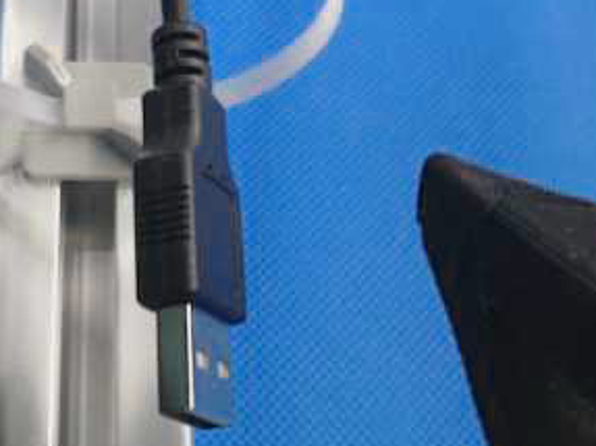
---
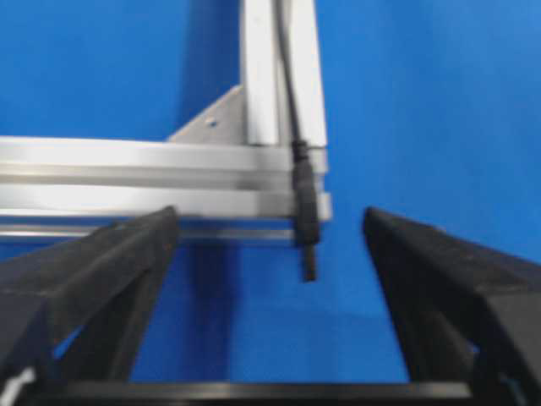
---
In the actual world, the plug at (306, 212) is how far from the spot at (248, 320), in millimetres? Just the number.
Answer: 54
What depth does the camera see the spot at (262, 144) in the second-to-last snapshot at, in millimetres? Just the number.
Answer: 236
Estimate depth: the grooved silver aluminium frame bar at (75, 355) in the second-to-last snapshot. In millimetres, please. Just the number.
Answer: 179
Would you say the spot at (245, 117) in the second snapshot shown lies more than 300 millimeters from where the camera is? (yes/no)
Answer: no
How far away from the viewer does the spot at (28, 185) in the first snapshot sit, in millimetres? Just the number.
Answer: 188
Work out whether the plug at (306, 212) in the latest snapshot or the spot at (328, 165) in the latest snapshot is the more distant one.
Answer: spot at (328, 165) in the latest snapshot
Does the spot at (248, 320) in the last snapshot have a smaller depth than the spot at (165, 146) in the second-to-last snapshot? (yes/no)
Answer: no
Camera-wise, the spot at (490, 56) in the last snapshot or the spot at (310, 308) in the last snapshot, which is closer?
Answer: spot at (310, 308) in the last snapshot
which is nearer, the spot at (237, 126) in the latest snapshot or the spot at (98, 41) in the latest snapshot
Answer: spot at (237, 126) in the latest snapshot
